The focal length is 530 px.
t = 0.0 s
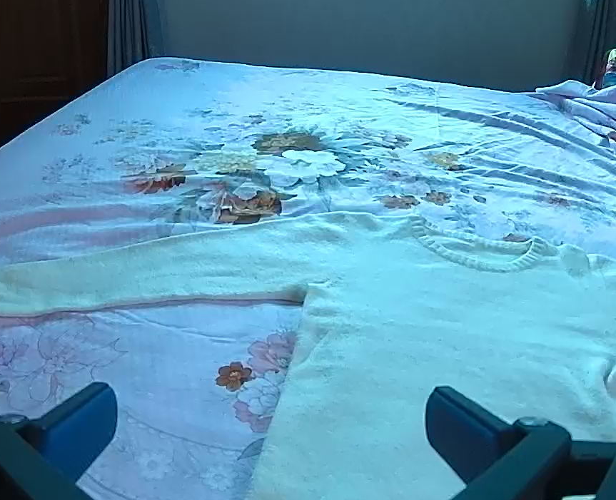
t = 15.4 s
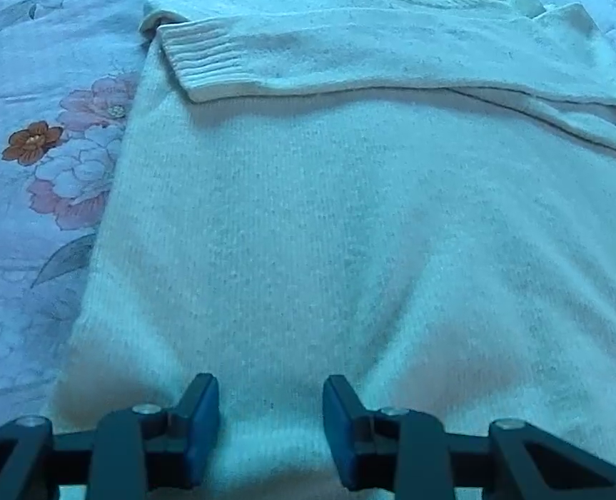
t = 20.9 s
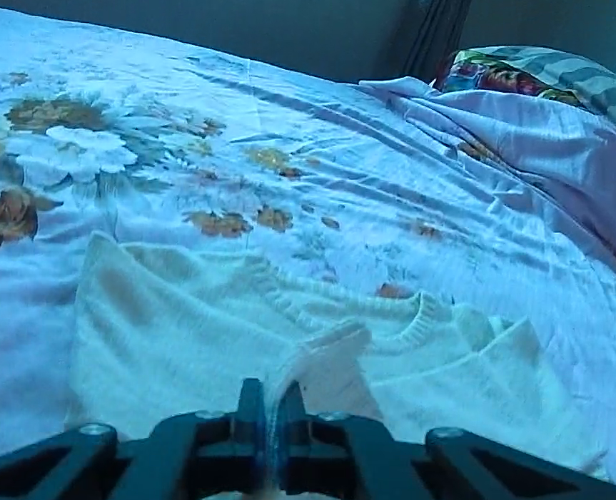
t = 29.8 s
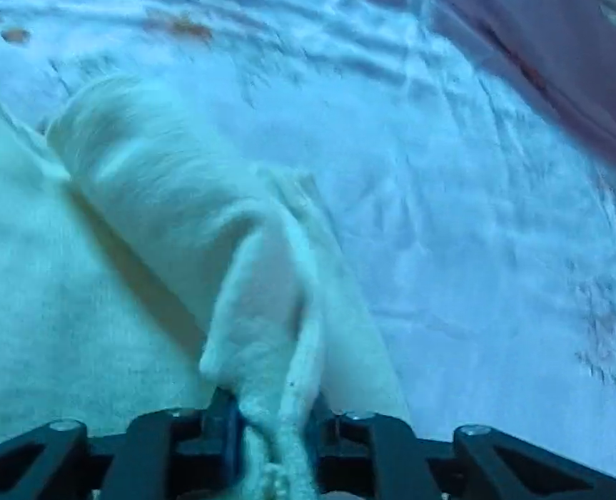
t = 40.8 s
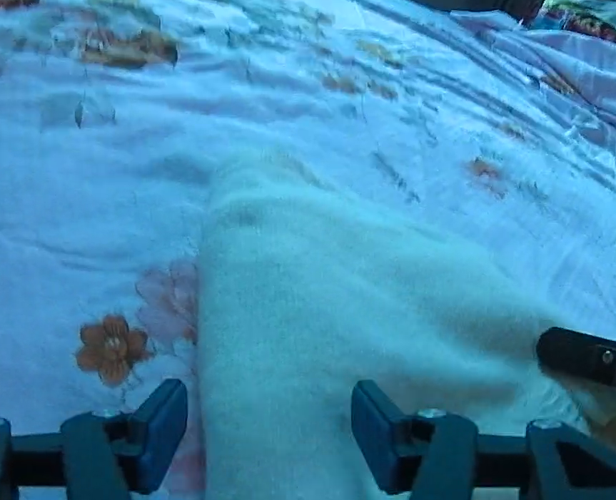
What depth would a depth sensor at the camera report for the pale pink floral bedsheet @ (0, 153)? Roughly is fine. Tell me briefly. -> 26 cm or so.
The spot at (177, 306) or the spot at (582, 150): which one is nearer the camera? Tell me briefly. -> The spot at (177, 306), it seems.
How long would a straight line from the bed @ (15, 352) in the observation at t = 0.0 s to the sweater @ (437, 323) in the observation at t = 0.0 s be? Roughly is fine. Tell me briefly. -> They're about 41 cm apart.
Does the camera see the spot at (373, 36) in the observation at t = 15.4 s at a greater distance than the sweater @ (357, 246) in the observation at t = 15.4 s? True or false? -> true
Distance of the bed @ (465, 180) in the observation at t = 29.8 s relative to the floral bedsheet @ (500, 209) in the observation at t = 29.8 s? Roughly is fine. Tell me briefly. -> Roughly 4 cm in a straight line.
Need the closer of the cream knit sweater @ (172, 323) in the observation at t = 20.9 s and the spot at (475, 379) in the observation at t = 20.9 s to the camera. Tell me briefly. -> The cream knit sweater @ (172, 323) in the observation at t = 20.9 s sits closer.
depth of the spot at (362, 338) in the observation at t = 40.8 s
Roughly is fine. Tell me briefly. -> Roughly 20 cm from the viewpoint.
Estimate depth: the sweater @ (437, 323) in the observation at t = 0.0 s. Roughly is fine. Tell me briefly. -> About 51 cm.
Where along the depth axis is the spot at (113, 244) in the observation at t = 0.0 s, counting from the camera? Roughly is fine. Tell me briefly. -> It's roughly 61 cm from the lens.
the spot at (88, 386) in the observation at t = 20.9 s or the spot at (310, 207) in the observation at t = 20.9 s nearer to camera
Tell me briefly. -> The spot at (88, 386) in the observation at t = 20.9 s is in front.
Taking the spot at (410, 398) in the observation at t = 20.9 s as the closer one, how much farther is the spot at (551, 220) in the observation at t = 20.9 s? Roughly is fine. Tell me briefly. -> 49 cm, approximately.
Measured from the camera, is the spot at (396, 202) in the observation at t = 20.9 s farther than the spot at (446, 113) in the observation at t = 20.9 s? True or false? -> false
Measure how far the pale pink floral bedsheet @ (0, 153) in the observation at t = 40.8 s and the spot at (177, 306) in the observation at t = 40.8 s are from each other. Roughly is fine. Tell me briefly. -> Close to 14 cm.
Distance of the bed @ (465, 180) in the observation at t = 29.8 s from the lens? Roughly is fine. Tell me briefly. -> The camera is 40 cm from the bed @ (465, 180) in the observation at t = 29.8 s.
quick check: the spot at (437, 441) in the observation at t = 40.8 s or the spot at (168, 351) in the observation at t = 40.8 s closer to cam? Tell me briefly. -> The spot at (437, 441) in the observation at t = 40.8 s.
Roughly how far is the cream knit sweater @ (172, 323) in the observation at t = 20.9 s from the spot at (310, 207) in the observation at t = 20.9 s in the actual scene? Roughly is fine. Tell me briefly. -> It comes to 28 cm.
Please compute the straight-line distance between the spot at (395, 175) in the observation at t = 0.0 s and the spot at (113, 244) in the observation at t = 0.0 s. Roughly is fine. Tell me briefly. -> Best guess: 43 cm.
